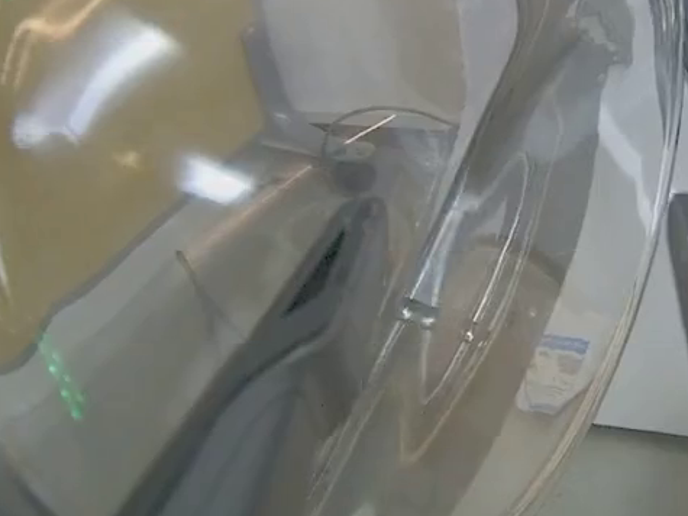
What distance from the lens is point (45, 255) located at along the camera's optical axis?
0.192 m

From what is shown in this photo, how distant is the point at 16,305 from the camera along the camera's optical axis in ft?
0.629

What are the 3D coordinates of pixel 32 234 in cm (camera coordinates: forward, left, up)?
(19.0, 7.0, 0.6)

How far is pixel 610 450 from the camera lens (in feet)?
2.262

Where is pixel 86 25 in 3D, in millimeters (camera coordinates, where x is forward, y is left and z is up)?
(184, 60, 56)

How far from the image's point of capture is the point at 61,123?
0.187 m

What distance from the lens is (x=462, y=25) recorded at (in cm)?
18.9

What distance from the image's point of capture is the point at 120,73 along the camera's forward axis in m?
0.188

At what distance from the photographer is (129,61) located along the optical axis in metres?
0.188

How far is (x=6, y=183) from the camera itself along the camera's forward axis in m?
0.186

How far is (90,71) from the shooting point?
186mm

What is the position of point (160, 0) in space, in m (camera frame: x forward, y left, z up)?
(0.187, 0.045, 0.064)

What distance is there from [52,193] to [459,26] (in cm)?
10.7
